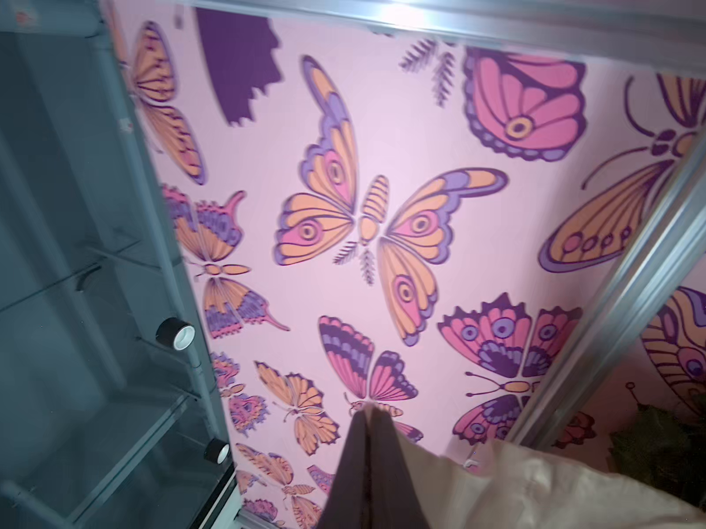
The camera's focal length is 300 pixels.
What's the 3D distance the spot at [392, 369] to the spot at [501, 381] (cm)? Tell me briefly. The distance separating the spot at [392, 369] and the spot at [501, 381] is roughly 14.1 cm.
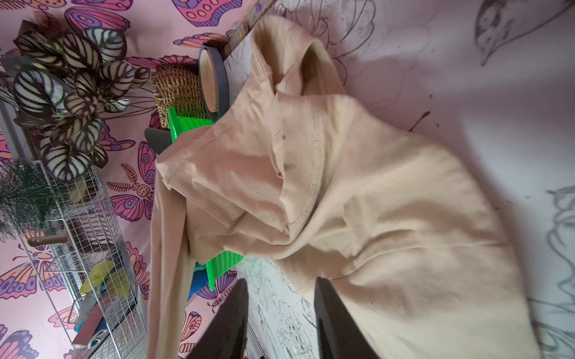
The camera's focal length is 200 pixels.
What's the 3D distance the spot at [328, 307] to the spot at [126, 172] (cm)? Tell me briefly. The distance separating the spot at [328, 307] and the spot at [126, 172] is roughly 64.3 cm.
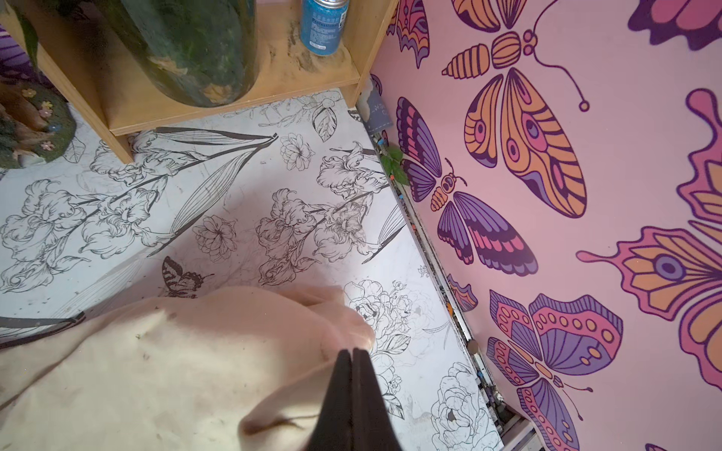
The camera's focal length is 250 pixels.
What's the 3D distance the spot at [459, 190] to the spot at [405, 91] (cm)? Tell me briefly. The distance separating the spot at [459, 190] and the spot at [405, 91] is roughly 17.7 cm.
